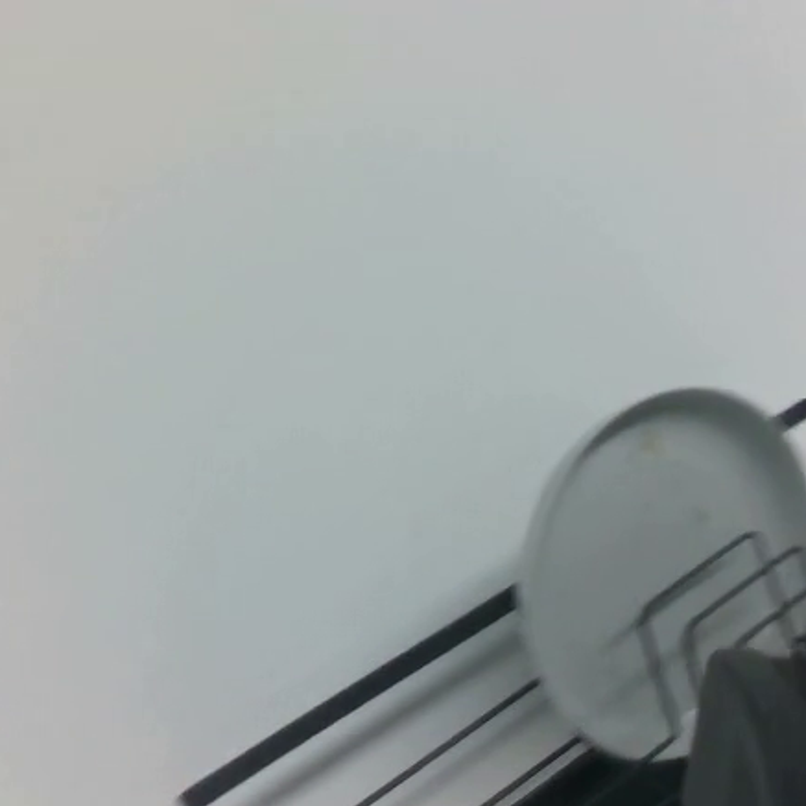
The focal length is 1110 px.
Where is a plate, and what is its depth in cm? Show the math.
Position in the image: (661, 533)
Edges: (544, 686), (776, 420)
Apparent size = sqrt((776 - 544)^2 + (686 - 420)^2) = 353 px
Physical size: about 17.5 cm
Depth = focal length * physical size / apparent size = 1110 * 17.5 / 353 = 55.0 cm
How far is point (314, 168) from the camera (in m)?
0.544
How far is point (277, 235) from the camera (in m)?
0.539
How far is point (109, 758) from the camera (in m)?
0.541
